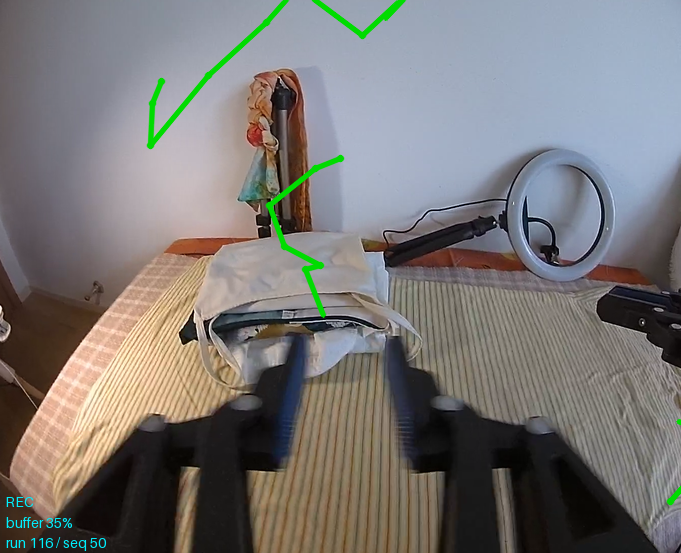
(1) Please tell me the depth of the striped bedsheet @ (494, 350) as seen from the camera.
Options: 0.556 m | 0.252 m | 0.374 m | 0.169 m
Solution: 0.374 m
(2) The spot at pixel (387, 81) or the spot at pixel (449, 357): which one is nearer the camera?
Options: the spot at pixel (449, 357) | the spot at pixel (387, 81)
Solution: the spot at pixel (449, 357)
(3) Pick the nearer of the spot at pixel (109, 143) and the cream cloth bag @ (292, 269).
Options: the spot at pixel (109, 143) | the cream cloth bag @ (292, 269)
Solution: the cream cloth bag @ (292, 269)
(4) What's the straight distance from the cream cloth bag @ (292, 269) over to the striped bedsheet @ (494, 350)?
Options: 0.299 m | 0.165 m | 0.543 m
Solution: 0.299 m
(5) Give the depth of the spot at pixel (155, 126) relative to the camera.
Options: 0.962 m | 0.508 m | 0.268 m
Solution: 0.508 m
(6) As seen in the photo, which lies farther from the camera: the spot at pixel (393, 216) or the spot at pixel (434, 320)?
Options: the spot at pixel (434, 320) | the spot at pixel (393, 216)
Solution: the spot at pixel (393, 216)
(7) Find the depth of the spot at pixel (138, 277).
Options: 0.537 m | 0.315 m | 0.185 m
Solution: 0.537 m
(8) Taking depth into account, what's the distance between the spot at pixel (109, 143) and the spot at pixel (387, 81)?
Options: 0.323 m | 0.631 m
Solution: 0.631 m
